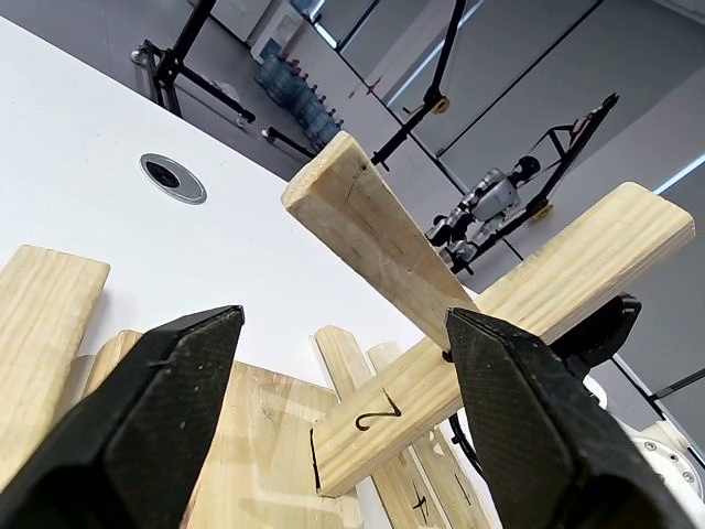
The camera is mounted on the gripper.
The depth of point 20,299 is 13 cm.
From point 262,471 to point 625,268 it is 18 cm.
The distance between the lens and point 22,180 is 19 cm.
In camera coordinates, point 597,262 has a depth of 15 cm.
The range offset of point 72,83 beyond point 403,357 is 10 cm.
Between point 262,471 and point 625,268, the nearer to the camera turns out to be point 625,268.
